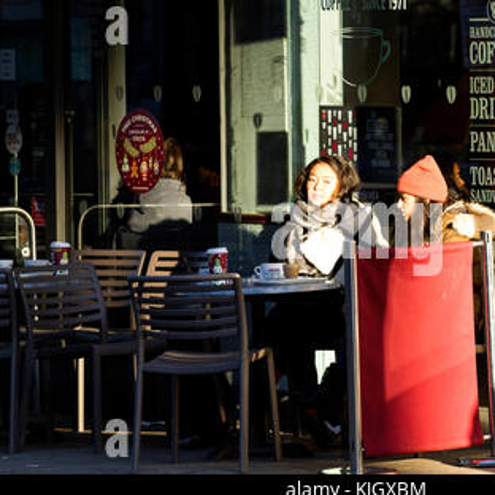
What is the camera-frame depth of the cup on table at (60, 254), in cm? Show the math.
Edge pixels: (60, 241), (60, 264)
Actual size across the view ≈ 14.7 cm
Size in pixels = 264 − 241 = 23 px
Focal length ≈ 3010 px
Depth = focal length × actual size / size in pixels = 3010 × 14.7 / 23 = 1923.8 cm
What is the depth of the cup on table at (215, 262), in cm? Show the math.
Edge pixels: (217, 247), (217, 273)
Actual size across the view ≈ 15.4 cm
Size in pixels = 273 − 247 = 26 px
Depth = focal length × actual size / size in pixels = 3010 × 15.4 / 26 = 1782.8 cm
